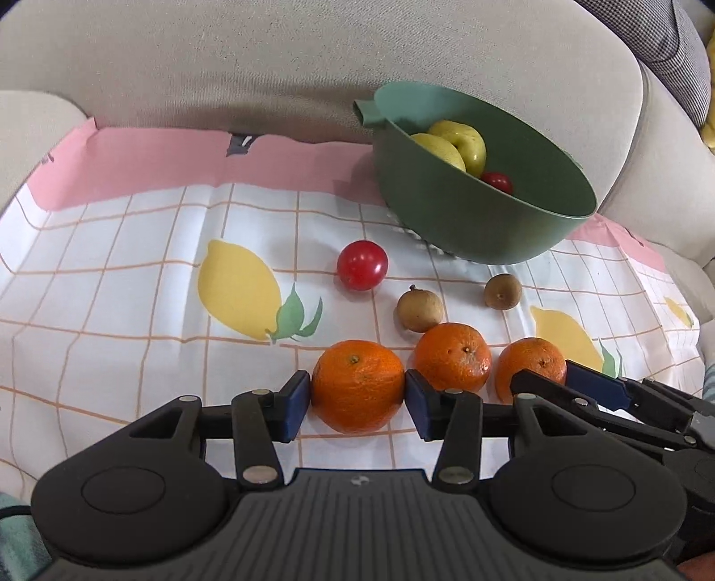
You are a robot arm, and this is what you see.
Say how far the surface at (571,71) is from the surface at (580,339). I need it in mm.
333
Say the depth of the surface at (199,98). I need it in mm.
263
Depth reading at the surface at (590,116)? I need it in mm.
327
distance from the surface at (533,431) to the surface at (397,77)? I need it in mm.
331
